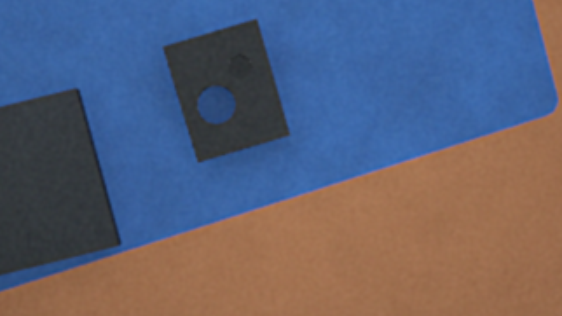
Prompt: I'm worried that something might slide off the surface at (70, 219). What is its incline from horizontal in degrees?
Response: 0

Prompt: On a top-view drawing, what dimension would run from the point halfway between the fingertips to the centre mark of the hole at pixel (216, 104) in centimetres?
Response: 6.8

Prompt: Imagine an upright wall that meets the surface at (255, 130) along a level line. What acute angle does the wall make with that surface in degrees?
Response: 90

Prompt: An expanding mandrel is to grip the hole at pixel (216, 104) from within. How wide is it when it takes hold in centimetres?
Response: 2.6

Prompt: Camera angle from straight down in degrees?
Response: 5

